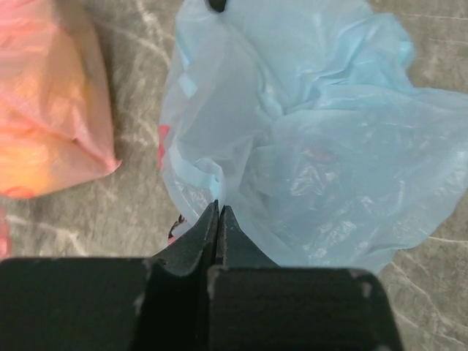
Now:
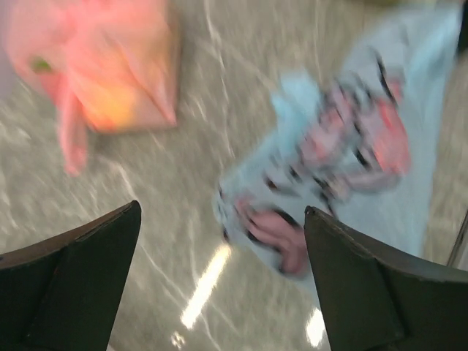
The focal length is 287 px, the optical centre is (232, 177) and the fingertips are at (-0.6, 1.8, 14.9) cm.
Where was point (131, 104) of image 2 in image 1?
[44, 163]
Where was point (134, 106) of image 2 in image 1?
[53, 165]
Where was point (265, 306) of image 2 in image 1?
out of view
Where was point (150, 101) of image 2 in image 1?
[75, 147]
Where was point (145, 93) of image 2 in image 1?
[62, 140]
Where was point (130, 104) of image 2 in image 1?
[44, 165]
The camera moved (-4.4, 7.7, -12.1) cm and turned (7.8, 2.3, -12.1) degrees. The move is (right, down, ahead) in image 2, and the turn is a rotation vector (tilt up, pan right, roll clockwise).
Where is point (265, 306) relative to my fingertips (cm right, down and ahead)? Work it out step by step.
In image 1: out of view, so can't triangulate
Depth by eye ≈ 35.7 cm
Right of the camera ≈ 4.1 cm
Down from the camera ≈ 16.2 cm
From the fingertips = (right, down, depth) - fingertips = (4.1, 16.2, 35.7) - (-0.6, 1.8, 14.9) = (4.7, 14.4, 20.8) cm
Between the fingers? no
